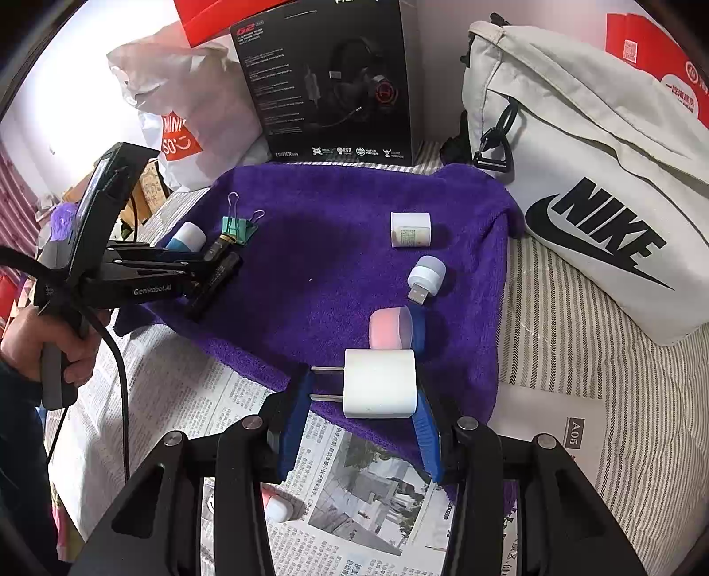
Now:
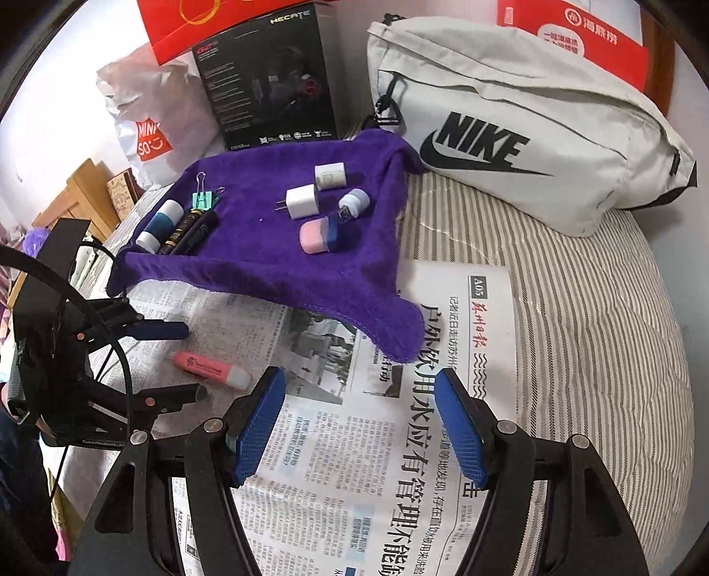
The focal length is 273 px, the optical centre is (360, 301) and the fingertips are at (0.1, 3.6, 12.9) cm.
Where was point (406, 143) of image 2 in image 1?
[510, 198]
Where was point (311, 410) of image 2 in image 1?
[364, 556]
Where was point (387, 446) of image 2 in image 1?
out of view
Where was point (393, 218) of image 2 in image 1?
[494, 316]
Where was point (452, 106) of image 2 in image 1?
[585, 169]
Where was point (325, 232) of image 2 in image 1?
[405, 330]
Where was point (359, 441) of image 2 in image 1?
out of view
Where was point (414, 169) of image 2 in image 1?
[515, 234]
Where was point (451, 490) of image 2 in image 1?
out of view
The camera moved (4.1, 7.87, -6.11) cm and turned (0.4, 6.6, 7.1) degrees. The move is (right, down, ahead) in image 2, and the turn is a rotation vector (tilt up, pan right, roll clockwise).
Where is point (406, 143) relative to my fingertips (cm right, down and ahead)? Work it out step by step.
In image 1: (510, 198)
Lens distortion: too large to triangulate
Depth ≈ 26.1 cm
Right of the camera ≈ 5.0 cm
Down from the camera ≈ -17.3 cm
From the fingertips = (right, down, depth) − fingertips = (5.0, -17.3, 26.1) − (0.1, 3.6, 12.9) = (4.9, -20.9, 13.2) cm
Between the fingers? no
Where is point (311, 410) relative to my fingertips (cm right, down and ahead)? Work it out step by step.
In image 1: (364, 556)
Lens distortion: too large to triangulate
Depth ≈ 16.8 cm
Right of the camera ≈ -3.2 cm
Down from the camera ≈ 7.2 cm
From the fingertips = (right, down, depth) − fingertips = (-3.2, 7.2, 16.8) − (0.1, 3.6, 12.9) = (-3.3, 3.6, 3.9) cm
Between the fingers? no
